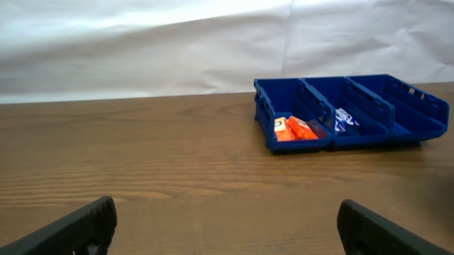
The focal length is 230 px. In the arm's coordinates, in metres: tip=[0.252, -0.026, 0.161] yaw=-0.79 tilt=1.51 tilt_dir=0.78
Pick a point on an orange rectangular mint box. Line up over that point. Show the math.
Orange rectangular mint box: at (300, 127)
Where the gripper would land: below the image
Offset right in the image ~ 0.116 m
Offset up in the image ~ 0.279 m
Image right, in the arm's axes = (cos(yaw), sin(yaw)) = (cos(-0.79), sin(-0.79)) = (0.704, -0.710)
Image up, in the arm's axes = (-sin(yaw), cos(yaw)) = (0.710, 0.704)
Move = offset right * image right + offset up * image up = 0.116 * (0.704, -0.710) + 0.279 * (0.710, 0.704) = (0.280, 0.114) m
Target = tip + move = (0.252, -0.026) + (0.280, 0.114) = (0.532, 0.088) m
Distance to move = sqrt(0.280**2 + 0.114**2) = 0.302 m
Already lined up (within 0.02 m)? 0.302 >= 0.02, so no
